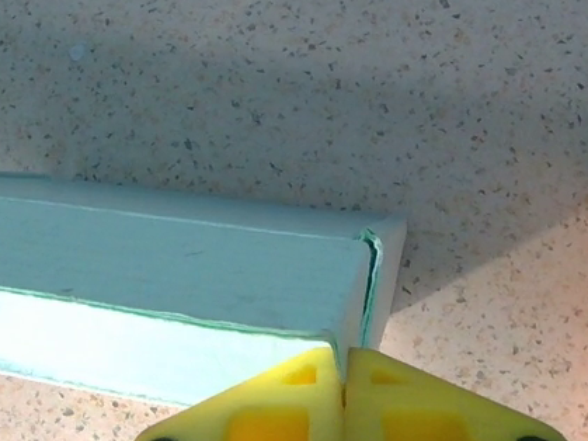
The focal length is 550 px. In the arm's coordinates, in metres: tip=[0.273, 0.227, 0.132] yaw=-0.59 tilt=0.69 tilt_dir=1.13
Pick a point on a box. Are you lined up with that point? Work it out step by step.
Box: pixel (139, 256)
Spot straight below the gripper: (384, 336)
Error right in the picture ≈ -0.046 m
Error up in the picture ≈ 0.023 m
Picture right, in the arm's axes = (cos(yaw), sin(yaw)) = (cos(-0.59), sin(-0.59)) = (0.831, -0.556)
Picture up, in the arm's axes = (-sin(yaw), cos(yaw)) = (0.556, 0.831)
Move = error right × picture right + error up × picture up = -0.046 × (0.831, -0.556) + 0.023 × (0.556, 0.831) = (-0.025, 0.045) m
Target = tip + move = (0.273, 0.227) + (-0.025, 0.045) = (0.248, 0.272) m
Length of the move = √((-0.025)² + 0.045²) = 0.051 m
Lined up (within 0.02 m)? 0.051 ≥ 0.02, so no
